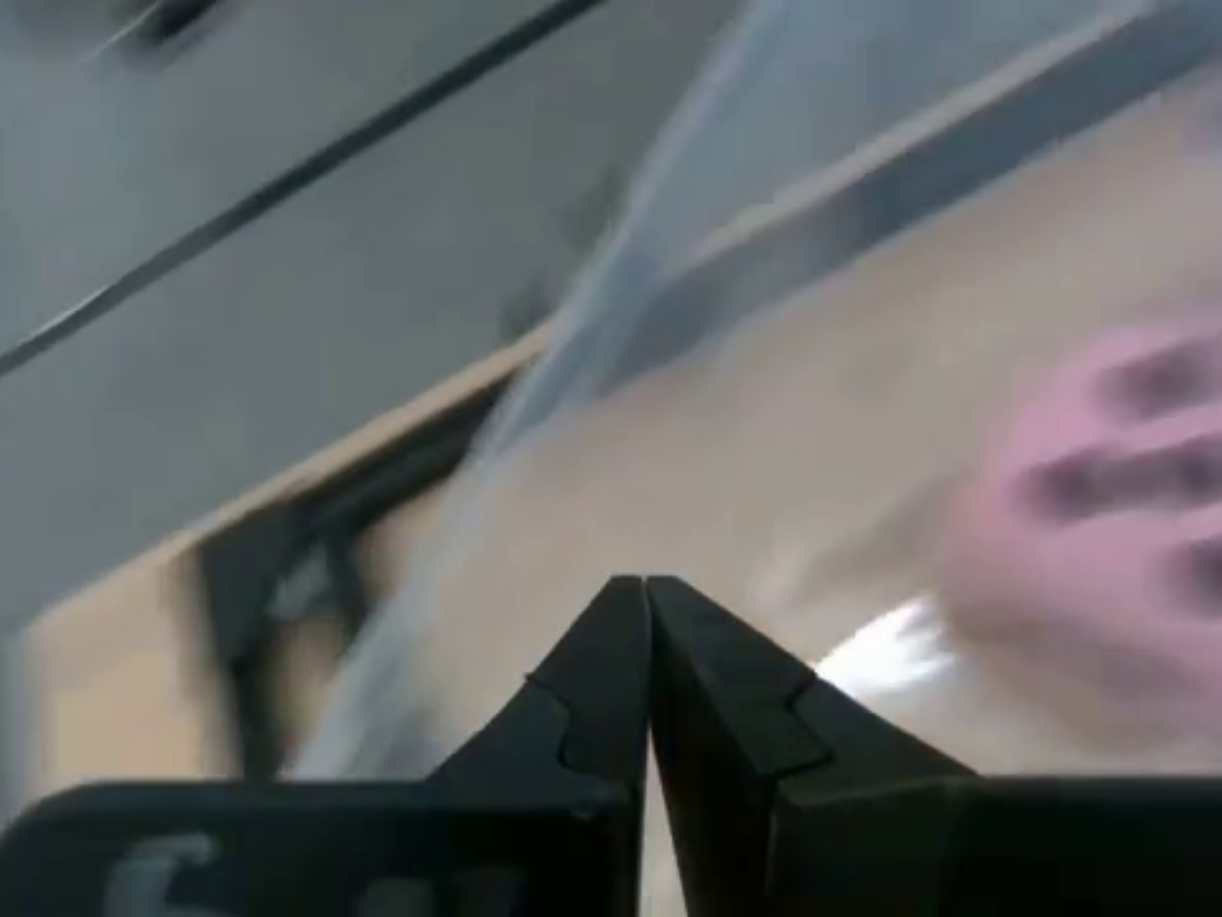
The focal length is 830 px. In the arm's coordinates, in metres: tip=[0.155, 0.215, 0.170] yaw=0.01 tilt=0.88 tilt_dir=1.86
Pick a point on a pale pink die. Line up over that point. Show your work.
Pale pink die: pixel (1162, 551)
Where the gripper would land: (793, 778)
Error right in the image ≈ 0.092 m
Error up in the image ≈ 0.033 m
Image right, in the arm's axes = (cos(yaw), sin(yaw)) = (cos(0.01), sin(0.01)) = (1.000, 0.010)
Image up, in the arm's axes = (-sin(yaw), cos(yaw)) = (-0.010, 1.000)
Move = error right · image right + error up · image up = 0.092 · (1.000, 0.010) + 0.033 · (-0.010, 1.000) = (0.092, 0.034) m
New position = tip + move = (0.155, 0.215) + (0.092, 0.034) = (0.247, 0.249) m
Distance to move = √(0.092² + 0.034²) = 0.098 m
Lined up before the move (within 0.02 m)? 0.098 ≥ 0.02, so no
